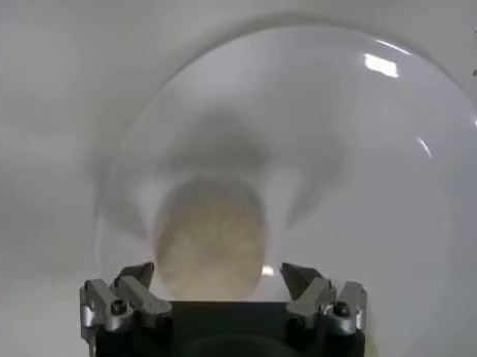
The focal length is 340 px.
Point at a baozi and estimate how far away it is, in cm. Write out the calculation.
Position in the image: (209, 236)
Endpoints: (154, 239), (265, 239)
Size in the image = 265 - 154 = 111 px
Real size ≈ 8.6 cm
Distance from the camera = focal length × real size / size in the image = 340 × 8.6 / 111 = 26.3 cm
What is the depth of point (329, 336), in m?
0.145
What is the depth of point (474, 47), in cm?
26.9
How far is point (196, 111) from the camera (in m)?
0.249
